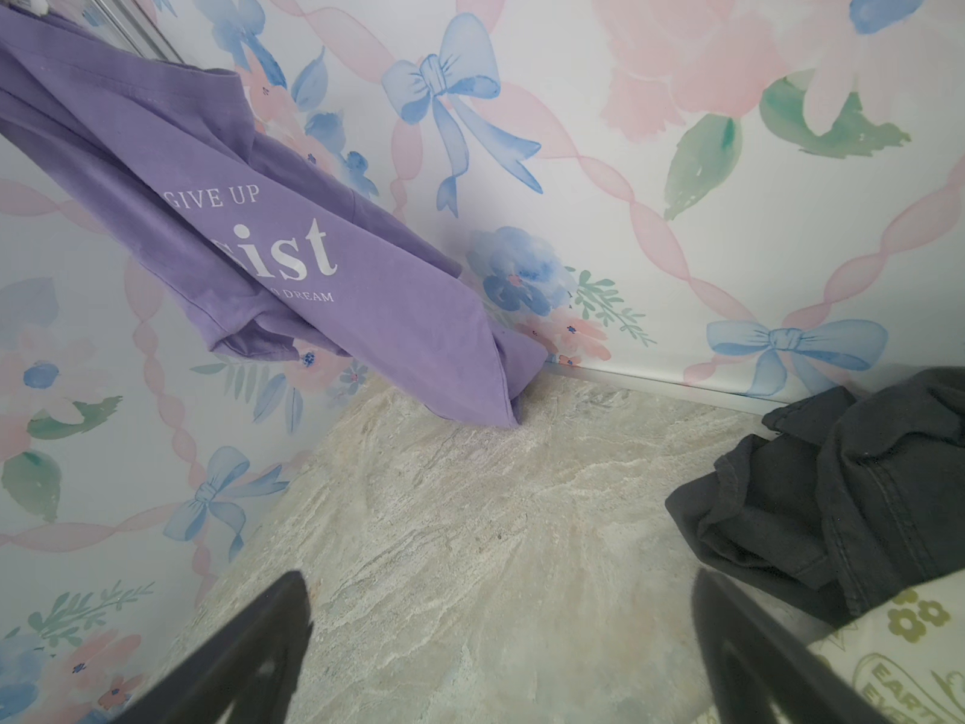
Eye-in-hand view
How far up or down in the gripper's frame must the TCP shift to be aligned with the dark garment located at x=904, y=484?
The gripper should go 0.102 metres down.
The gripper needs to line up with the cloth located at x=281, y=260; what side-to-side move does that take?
It's 0.165 metres left.
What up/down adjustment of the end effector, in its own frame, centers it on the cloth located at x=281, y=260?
It's 0.013 metres up.
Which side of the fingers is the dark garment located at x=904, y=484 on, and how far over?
Close to 0.272 metres right.
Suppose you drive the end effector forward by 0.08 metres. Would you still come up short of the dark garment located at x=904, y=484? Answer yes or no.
yes
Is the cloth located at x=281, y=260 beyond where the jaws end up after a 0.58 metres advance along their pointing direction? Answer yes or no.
no
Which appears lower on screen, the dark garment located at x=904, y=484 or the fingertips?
The fingertips are lower in the image.
